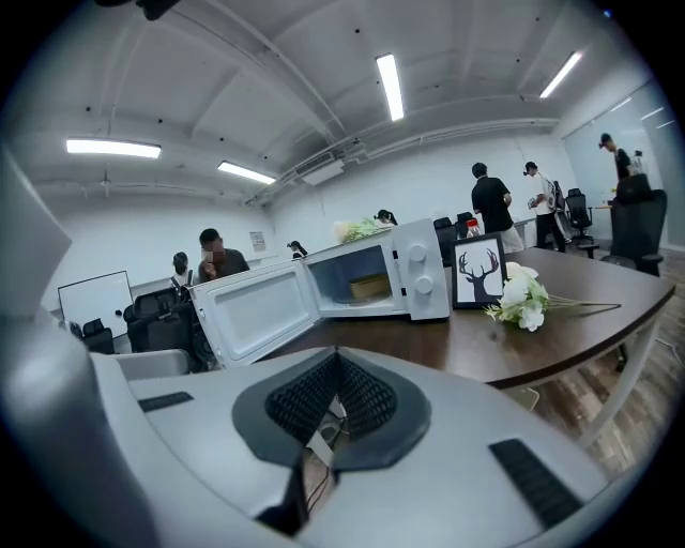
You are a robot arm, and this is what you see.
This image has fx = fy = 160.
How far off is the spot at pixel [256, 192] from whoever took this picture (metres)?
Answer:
Around 3.74 m
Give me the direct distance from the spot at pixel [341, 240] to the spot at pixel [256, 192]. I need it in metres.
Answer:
Around 4.37 m
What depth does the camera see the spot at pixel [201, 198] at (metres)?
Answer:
Around 2.96 m
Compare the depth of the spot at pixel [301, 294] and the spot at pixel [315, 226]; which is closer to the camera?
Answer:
The spot at pixel [301, 294]
